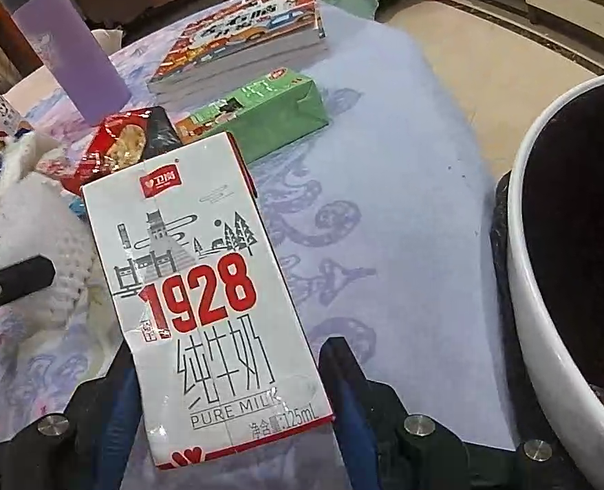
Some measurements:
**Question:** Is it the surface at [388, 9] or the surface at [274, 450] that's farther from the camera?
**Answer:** surface at [388, 9]

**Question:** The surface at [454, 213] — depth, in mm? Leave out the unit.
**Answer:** 159

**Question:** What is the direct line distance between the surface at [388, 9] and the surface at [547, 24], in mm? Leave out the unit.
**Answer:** 737

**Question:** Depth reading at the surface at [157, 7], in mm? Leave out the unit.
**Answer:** 3096

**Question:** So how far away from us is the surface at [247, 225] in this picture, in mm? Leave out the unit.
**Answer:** 107

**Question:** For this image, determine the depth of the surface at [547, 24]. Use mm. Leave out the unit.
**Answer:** 1113

